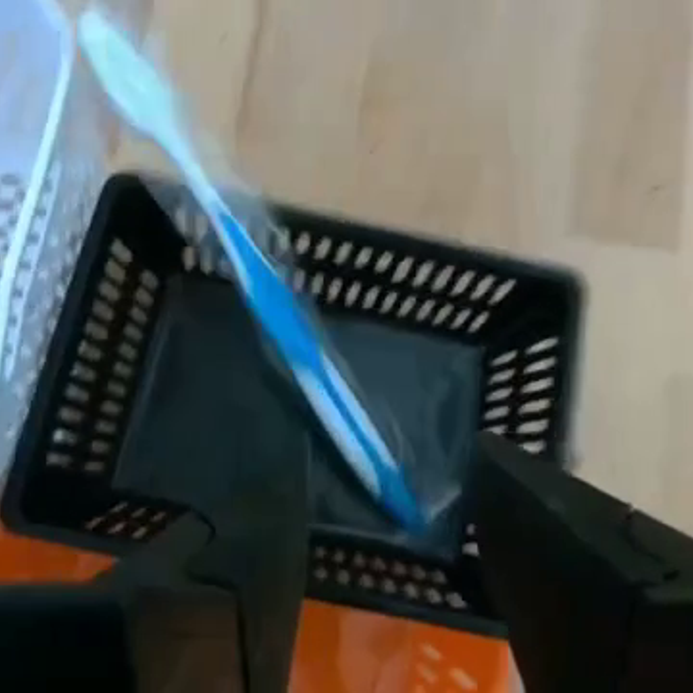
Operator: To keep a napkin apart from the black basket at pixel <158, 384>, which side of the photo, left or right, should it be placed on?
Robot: right
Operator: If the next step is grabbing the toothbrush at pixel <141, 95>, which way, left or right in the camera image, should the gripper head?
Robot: left
